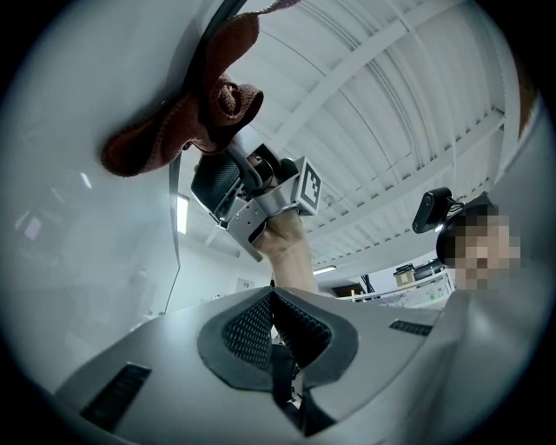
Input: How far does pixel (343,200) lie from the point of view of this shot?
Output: 167.9 centimeters.
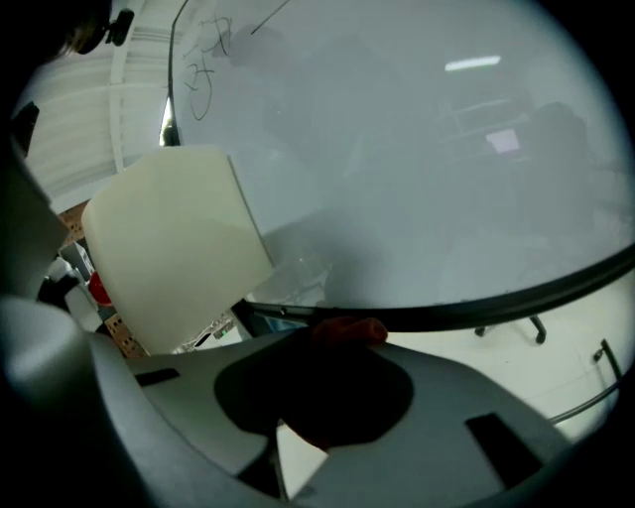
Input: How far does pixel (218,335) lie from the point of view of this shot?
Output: 173.8 centimeters.
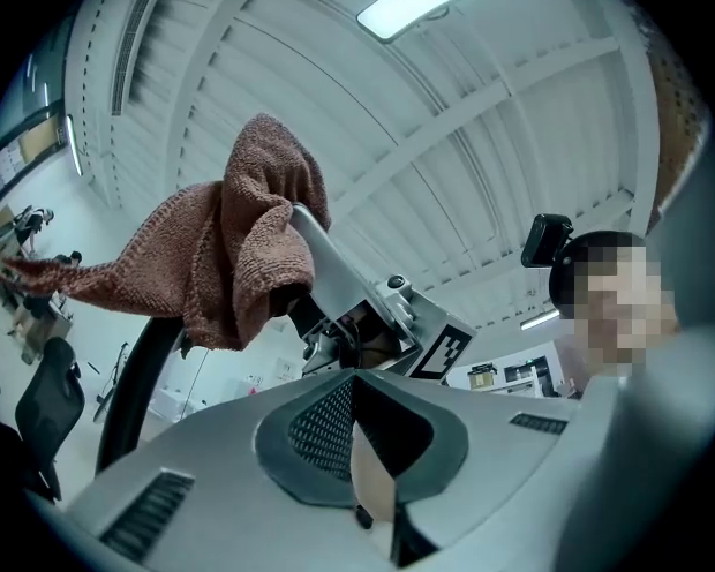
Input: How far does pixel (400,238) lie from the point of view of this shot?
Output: 158.9 centimeters.
